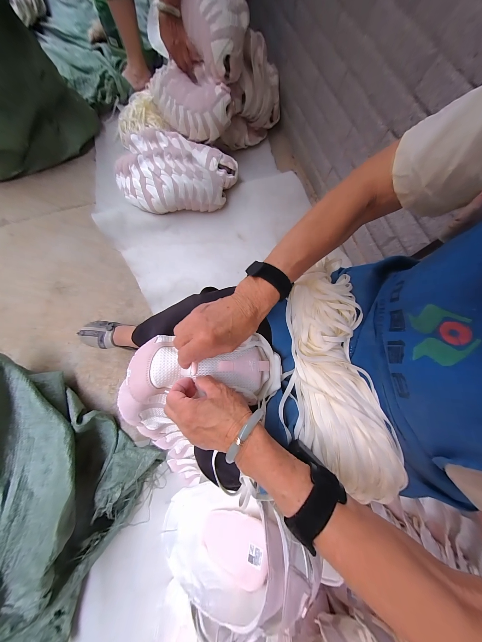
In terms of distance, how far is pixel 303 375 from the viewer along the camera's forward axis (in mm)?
335

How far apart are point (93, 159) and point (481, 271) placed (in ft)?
4.338

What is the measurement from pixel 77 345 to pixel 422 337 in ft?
2.939

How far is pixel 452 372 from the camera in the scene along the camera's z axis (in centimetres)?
20.5

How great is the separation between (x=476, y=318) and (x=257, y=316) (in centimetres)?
20.4

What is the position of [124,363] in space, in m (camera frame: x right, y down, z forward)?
(-0.395, 0.143, 0.702)

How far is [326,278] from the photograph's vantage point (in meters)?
0.334

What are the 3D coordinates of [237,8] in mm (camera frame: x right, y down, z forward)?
(-10, -948, 627)

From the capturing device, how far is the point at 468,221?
212 millimetres

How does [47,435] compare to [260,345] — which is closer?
[260,345]

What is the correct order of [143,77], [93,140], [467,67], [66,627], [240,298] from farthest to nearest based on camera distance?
[143,77] > [93,140] > [66,627] > [467,67] > [240,298]

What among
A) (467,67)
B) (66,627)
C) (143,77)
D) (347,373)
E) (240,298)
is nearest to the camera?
(240,298)

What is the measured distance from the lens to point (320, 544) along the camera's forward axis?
0.175 m

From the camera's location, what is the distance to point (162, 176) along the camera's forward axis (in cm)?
72.2

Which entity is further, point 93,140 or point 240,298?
point 93,140

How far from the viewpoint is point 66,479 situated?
50.3cm

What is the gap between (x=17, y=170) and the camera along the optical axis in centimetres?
87.2

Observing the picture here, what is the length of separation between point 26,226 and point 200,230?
702 mm

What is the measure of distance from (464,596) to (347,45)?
110.5 centimetres

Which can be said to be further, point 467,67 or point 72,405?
point 72,405

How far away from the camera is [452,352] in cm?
20.9

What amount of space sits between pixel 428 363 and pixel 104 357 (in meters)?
0.821

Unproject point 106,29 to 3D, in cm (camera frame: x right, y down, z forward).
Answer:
(-65.6, -142.3, 100.8)
